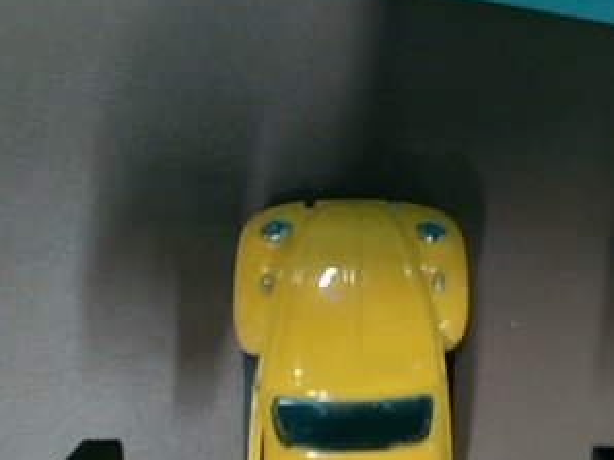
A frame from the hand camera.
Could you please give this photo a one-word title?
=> Beetle
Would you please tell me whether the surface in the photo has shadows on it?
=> Yes, it does
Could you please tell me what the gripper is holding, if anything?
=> Nothing
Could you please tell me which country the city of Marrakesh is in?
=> Morocco
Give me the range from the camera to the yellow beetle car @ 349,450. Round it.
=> 15 cm.
